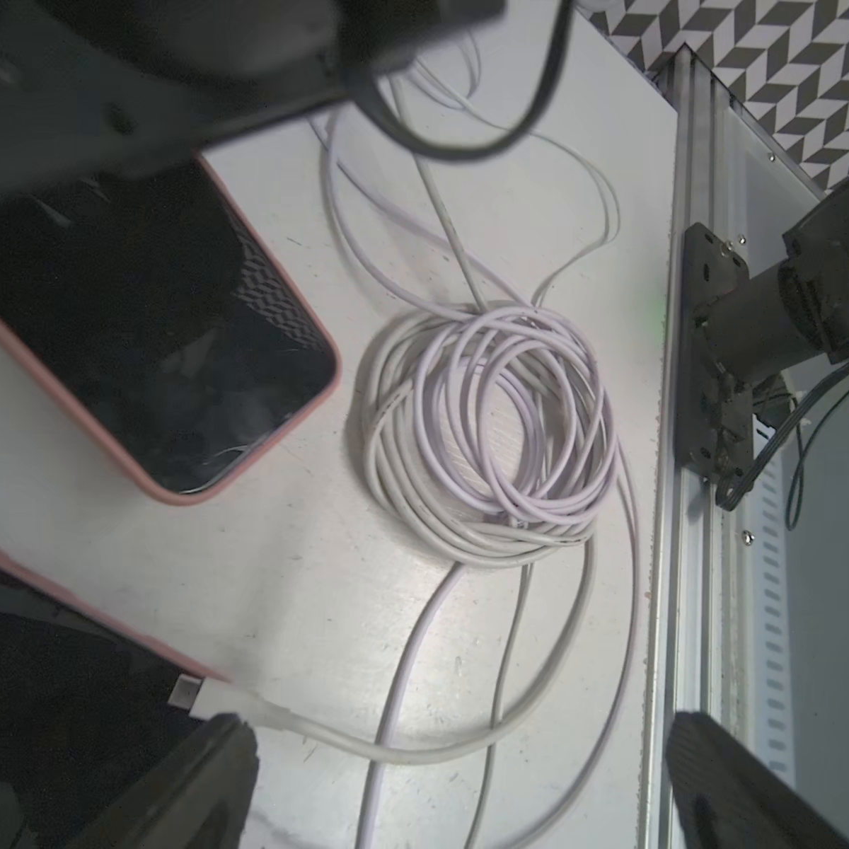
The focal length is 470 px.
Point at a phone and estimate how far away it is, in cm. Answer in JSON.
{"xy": [122, 281], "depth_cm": 12.4}
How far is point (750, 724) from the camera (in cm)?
27.7
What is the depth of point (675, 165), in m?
0.396
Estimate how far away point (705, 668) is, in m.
0.272
